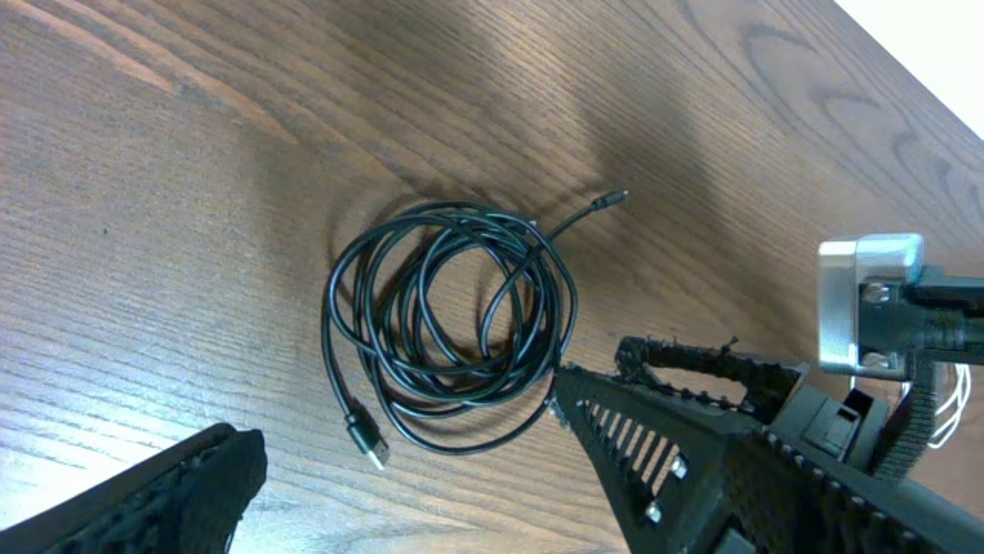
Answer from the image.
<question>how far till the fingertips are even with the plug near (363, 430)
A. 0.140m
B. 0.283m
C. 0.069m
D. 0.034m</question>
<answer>A. 0.140m</answer>
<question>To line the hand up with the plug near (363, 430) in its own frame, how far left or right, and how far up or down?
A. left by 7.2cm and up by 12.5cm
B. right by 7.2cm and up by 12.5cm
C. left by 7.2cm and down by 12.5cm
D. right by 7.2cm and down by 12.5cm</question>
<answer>C. left by 7.2cm and down by 12.5cm</answer>
